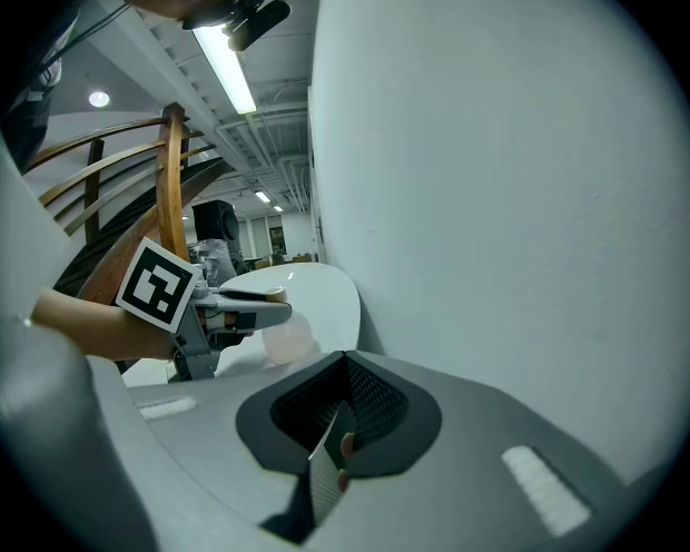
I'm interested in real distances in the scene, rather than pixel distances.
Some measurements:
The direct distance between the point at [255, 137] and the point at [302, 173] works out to 130 centimetres.
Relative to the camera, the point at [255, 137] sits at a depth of 153 centimetres.
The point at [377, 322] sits 40 centimetres from the camera.
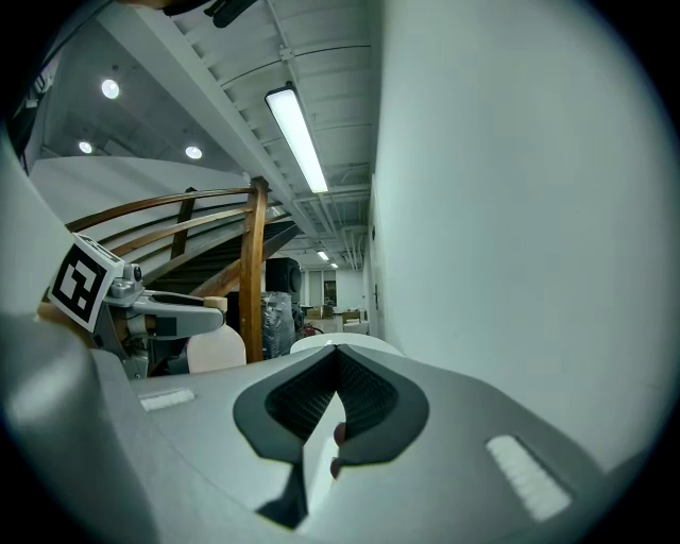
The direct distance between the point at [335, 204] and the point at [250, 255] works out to 131 centimetres.
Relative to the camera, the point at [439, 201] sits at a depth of 35 centimetres.
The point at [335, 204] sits 211 centimetres from the camera.
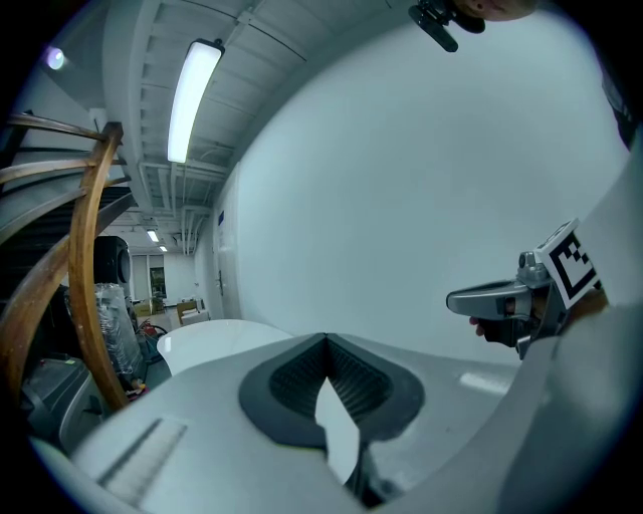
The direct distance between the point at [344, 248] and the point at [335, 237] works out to 5 centimetres.
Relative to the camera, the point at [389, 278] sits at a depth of 39 centimetres.
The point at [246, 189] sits 100 centimetres from the camera.
